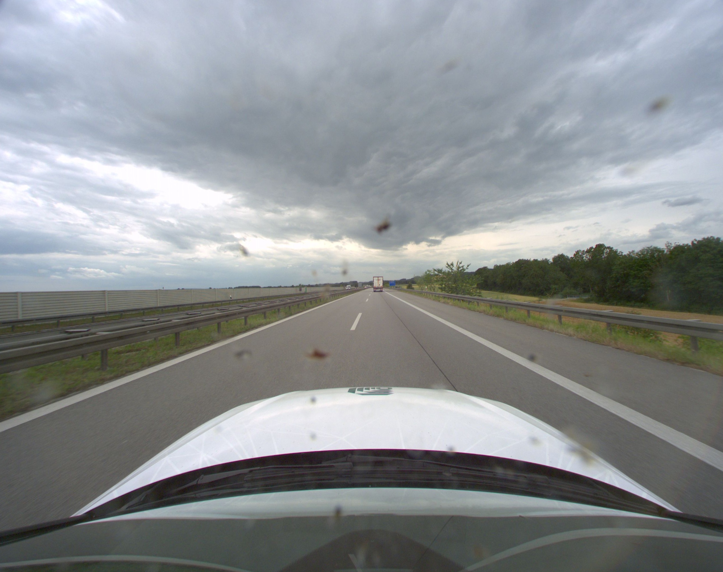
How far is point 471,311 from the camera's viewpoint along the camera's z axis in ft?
49.7

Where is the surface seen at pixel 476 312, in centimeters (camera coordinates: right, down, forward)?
(604, 150, 1481)

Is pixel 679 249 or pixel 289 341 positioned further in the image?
pixel 679 249

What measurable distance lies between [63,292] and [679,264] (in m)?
108

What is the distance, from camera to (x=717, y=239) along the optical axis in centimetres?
6103

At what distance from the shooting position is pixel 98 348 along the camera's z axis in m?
4.94

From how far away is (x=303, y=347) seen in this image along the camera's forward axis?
22.5ft

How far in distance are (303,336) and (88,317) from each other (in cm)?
2076

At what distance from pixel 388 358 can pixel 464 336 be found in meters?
3.27

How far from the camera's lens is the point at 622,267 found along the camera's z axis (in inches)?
3149

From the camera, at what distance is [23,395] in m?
4.03

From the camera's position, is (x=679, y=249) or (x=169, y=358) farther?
(x=679, y=249)

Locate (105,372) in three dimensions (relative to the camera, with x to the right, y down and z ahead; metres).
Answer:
(-4.74, 1.58, 4.91)

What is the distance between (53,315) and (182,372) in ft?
66.8

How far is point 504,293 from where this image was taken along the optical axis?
81.6 ft

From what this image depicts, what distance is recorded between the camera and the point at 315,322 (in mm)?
11594

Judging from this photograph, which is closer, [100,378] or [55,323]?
[100,378]

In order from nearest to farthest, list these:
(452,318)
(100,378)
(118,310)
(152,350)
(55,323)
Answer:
(100,378)
(152,350)
(452,318)
(55,323)
(118,310)

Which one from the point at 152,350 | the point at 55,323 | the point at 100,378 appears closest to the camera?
the point at 100,378

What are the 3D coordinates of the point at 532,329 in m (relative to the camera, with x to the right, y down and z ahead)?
(5.45, 1.47, 8.87)

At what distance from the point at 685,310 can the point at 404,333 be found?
9243 centimetres

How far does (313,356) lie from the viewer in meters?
5.96

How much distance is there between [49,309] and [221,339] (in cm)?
1761
